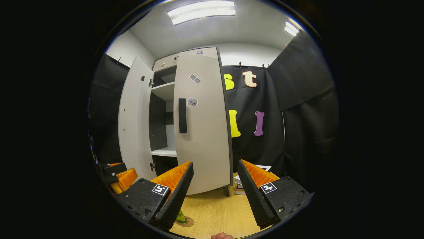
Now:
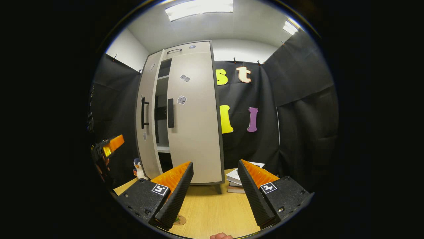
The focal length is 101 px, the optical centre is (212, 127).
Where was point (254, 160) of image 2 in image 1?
[260, 163]
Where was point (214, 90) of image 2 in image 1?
[223, 94]
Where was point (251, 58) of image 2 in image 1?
[256, 62]
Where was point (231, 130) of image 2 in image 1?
[238, 134]
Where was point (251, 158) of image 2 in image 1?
[257, 161]
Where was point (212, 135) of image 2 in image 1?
[221, 139]
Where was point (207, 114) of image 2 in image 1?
[217, 118]
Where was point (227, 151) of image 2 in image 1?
[235, 154]
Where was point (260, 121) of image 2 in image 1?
[266, 125]
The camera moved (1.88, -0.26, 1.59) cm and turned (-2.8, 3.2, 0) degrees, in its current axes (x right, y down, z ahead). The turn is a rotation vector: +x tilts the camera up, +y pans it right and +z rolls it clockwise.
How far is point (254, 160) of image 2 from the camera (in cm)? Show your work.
Same point in image 1: (260, 163)
Lens distortion: too large to triangulate
Depth ≈ 105.9 cm
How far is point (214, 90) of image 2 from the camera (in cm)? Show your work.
Same point in image 1: (223, 94)
Lens distortion: too large to triangulate
Depth ≈ 42.8 cm
